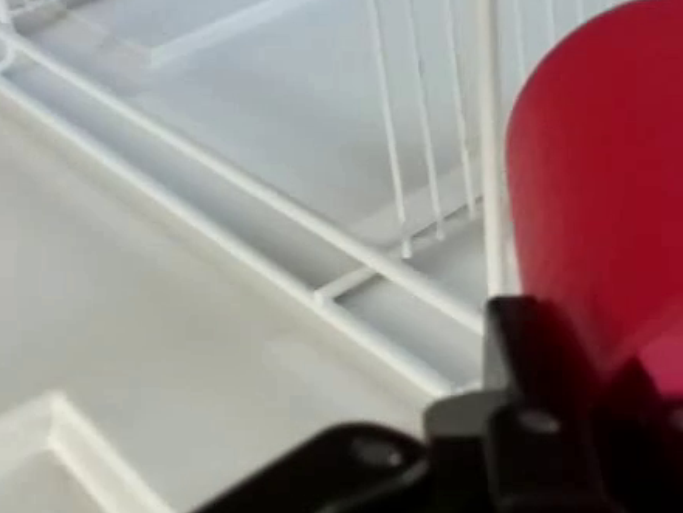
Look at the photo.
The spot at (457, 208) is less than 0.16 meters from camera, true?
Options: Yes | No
No
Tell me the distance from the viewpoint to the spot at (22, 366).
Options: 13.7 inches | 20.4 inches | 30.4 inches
13.7 inches
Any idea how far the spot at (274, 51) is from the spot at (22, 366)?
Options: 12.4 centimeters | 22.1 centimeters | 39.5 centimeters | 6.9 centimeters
22.1 centimeters
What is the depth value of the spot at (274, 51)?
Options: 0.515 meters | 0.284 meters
0.515 meters
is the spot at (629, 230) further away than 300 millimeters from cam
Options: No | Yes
No
